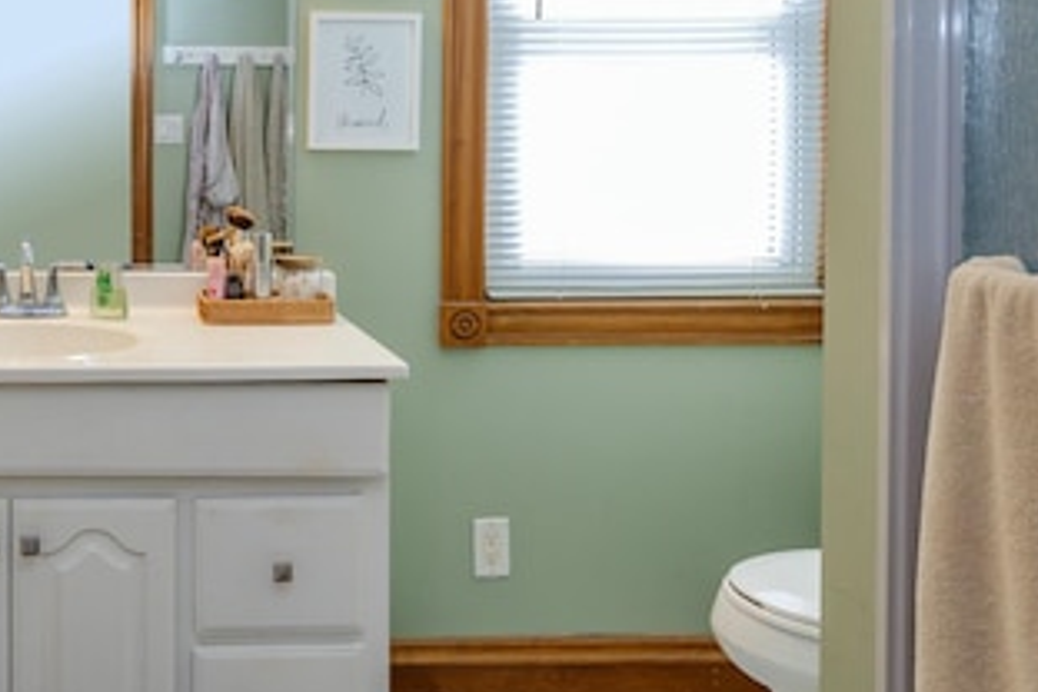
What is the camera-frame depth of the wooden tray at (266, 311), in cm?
313.9
